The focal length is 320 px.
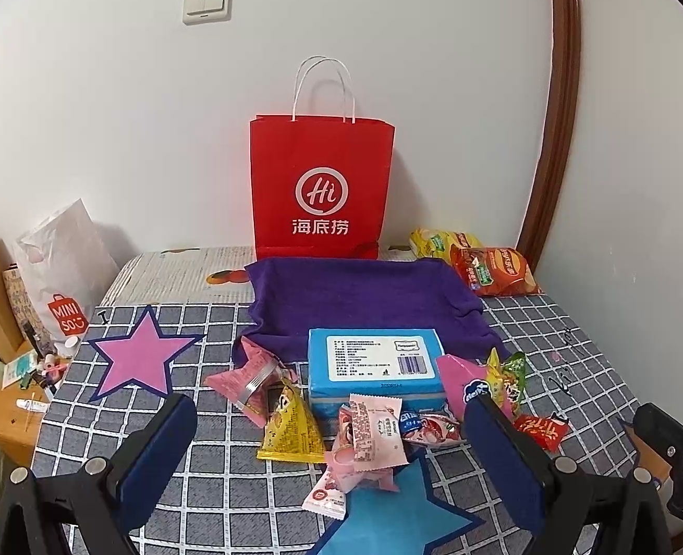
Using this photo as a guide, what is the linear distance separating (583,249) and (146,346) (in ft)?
2.986

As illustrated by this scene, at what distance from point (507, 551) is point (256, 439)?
0.288 m

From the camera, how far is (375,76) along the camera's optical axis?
1.744 feet

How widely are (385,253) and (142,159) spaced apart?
0.548 meters

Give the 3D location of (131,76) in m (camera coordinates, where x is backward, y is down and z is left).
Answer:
(-0.423, -0.398, 0.391)

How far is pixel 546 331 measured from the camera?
49.4 centimetres

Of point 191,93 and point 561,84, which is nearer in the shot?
point 191,93

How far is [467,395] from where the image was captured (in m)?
0.302

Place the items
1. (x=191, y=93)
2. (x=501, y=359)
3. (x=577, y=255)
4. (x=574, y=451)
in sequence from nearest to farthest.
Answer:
1. (x=574, y=451)
2. (x=501, y=359)
3. (x=191, y=93)
4. (x=577, y=255)

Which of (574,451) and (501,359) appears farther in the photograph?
(501,359)

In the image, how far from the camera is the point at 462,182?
0.684 m

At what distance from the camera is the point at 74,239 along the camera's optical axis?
441 mm

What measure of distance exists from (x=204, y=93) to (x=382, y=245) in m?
0.497

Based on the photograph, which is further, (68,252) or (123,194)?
(123,194)

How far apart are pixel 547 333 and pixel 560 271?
0.308m

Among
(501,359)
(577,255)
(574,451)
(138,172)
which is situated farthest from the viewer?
(577,255)

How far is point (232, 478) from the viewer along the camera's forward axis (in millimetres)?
250

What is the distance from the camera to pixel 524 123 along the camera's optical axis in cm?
62.6

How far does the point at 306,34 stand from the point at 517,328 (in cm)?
64.8

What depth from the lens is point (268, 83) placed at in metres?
0.504

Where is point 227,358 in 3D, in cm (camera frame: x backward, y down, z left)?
(-38.8, 10.3, 14.8)

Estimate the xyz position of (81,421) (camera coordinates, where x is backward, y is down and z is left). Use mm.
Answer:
(-255, 162, 306)

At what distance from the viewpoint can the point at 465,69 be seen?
0.541m
